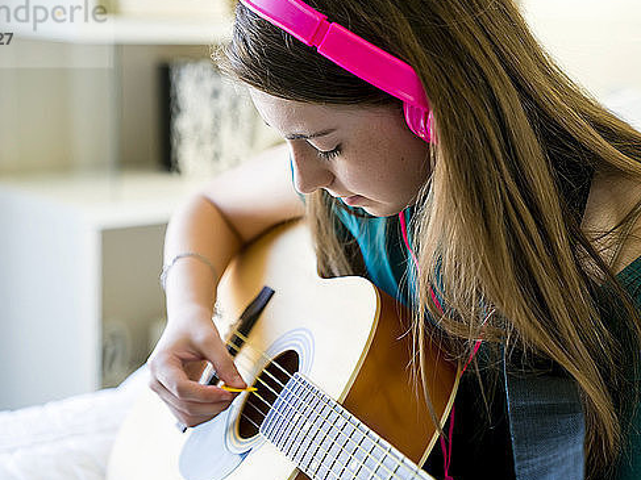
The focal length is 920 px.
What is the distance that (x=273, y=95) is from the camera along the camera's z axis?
0.80m

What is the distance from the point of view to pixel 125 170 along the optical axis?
195 cm

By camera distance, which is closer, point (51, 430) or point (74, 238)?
point (51, 430)

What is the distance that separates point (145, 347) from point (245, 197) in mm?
819

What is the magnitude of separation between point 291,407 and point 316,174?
0.22m

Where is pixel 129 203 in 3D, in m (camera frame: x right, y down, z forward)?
(-0.36, -0.07, 1.72)

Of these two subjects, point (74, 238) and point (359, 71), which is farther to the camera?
point (74, 238)

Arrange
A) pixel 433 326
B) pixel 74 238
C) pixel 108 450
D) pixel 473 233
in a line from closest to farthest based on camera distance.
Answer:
pixel 473 233
pixel 433 326
pixel 108 450
pixel 74 238

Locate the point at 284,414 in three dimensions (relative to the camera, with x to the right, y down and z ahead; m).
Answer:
(-0.03, 0.17, 0.87)

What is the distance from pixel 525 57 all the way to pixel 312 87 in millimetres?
184

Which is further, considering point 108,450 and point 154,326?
point 154,326

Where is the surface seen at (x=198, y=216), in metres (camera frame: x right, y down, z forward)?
(-0.16, -0.03, 1.22)

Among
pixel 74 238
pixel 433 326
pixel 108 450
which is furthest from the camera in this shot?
pixel 74 238

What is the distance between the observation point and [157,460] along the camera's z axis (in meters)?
1.03

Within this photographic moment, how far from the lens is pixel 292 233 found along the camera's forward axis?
45.6 inches

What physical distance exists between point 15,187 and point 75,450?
2.58 feet

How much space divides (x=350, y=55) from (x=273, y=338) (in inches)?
15.0

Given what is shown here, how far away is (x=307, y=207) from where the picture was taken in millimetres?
1103

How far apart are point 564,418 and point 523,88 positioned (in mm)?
283

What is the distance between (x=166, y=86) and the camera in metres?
1.94

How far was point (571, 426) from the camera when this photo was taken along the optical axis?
775mm

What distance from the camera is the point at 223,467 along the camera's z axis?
924 millimetres

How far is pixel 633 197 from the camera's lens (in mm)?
821
